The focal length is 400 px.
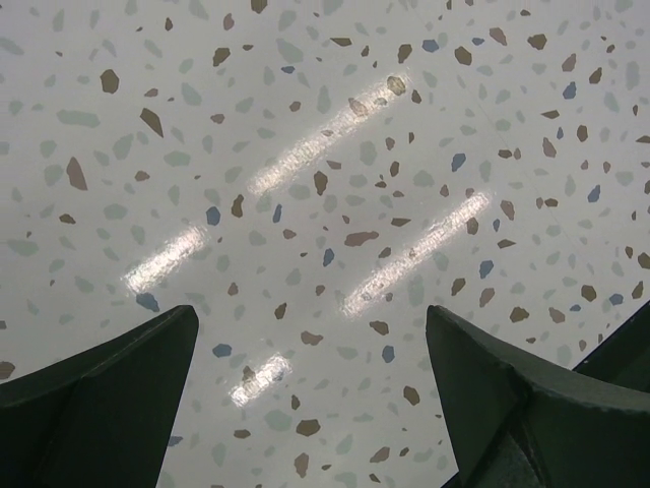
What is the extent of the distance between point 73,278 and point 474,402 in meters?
0.33

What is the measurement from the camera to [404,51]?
0.35m

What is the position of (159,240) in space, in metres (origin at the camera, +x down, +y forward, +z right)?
(-0.006, 0.327, -0.142)

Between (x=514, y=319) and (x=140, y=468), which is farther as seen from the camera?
(x=514, y=319)

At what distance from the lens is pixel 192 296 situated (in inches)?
13.07

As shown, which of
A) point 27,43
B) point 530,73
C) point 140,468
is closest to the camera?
point 140,468

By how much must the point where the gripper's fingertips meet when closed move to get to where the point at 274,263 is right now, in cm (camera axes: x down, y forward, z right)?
(-1.0, 19.3, -4.1)

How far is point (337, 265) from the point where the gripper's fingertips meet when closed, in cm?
20.2

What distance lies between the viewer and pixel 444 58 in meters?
0.36

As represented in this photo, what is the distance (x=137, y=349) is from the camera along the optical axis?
0.10 m

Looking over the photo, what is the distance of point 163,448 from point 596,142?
0.44 meters

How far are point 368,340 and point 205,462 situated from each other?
17.5 cm

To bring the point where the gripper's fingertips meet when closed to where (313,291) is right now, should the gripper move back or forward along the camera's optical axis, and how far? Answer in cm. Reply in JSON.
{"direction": "forward", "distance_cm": 19.9}

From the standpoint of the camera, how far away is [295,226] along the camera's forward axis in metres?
0.34

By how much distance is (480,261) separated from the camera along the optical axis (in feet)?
1.21

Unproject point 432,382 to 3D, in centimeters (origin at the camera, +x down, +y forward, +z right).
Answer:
(12.5, 36.6, 9.3)

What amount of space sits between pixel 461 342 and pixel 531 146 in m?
0.33

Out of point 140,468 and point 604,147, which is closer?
point 140,468

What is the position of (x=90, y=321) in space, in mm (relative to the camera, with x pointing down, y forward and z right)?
(61, 320, -197)

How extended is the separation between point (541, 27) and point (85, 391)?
45.1 cm

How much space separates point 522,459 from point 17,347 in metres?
0.38

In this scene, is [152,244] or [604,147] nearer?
[152,244]

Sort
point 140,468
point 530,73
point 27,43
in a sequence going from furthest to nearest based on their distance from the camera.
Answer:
point 530,73
point 27,43
point 140,468

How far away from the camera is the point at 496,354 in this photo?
0.314ft

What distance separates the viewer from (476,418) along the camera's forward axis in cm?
9.9

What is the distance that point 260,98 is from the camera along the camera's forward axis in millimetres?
335

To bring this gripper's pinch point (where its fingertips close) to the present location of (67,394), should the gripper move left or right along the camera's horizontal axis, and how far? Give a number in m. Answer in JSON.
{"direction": "left", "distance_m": 0.042}
